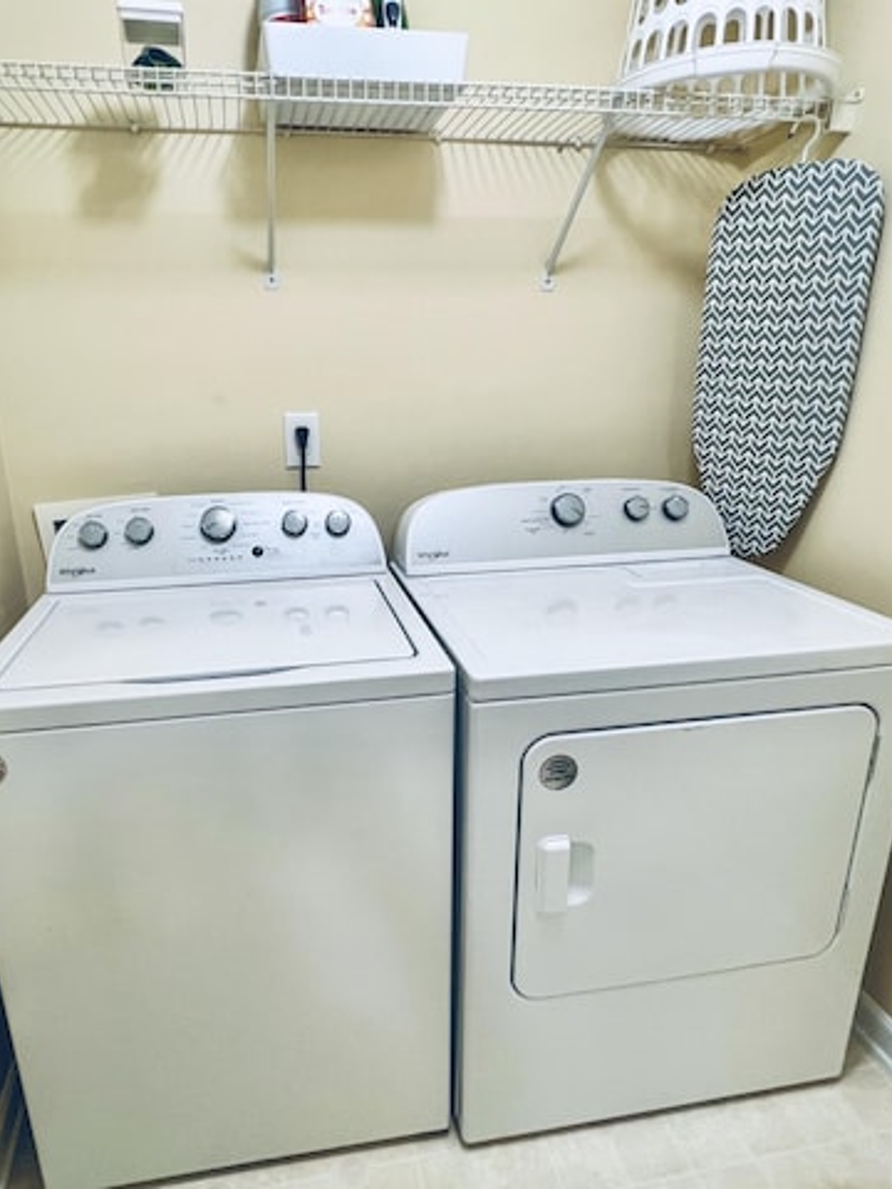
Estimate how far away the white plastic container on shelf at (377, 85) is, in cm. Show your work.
Edges: (262, 66), (465, 78)
Real size ≈ 34.1 cm
Size in the image = √((465 - 262)² + (78 - 66)²) = 203 px
Focal length ≈ 790 px
Distance = focal length × real size / size in the image = 790 × 34.1 / 203 = 132.7 cm
